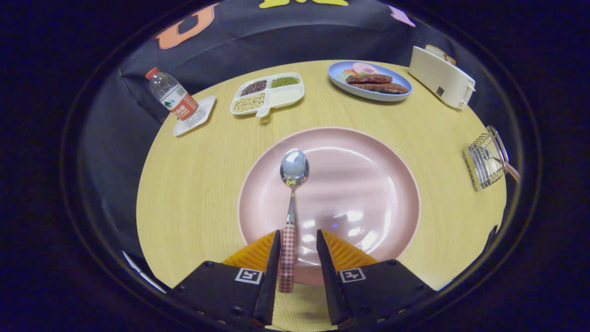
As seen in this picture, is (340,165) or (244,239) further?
(340,165)

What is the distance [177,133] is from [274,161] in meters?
0.335

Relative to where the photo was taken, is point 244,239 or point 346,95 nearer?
point 244,239

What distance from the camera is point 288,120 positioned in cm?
24.7

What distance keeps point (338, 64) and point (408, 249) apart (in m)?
0.478

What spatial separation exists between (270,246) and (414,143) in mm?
269

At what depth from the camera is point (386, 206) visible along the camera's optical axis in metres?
0.152

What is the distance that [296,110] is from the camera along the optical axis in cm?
25.7

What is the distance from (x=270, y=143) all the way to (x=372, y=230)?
202 millimetres

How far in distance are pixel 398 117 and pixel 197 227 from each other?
42.3cm

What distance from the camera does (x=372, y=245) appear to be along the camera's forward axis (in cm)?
13.4

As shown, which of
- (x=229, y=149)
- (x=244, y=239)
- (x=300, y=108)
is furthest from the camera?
(x=300, y=108)

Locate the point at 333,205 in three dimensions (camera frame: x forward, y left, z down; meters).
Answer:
(0.167, -0.041, 0.049)

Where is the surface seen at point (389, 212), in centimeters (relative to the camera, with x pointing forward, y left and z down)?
(14.8, -10.9, 6.0)

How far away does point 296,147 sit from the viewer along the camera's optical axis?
0.197 m

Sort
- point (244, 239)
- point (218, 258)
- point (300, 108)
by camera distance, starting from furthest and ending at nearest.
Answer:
point (300, 108) → point (218, 258) → point (244, 239)

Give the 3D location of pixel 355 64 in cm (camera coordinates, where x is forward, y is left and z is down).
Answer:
(29.1, -15.9, -34.0)

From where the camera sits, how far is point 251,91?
0.288 m

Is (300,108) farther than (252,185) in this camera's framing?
Yes

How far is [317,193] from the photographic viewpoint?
0.579 feet

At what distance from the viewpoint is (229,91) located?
0.347 metres

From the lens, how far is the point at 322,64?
1.189 ft

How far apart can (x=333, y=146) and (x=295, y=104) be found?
0.141m
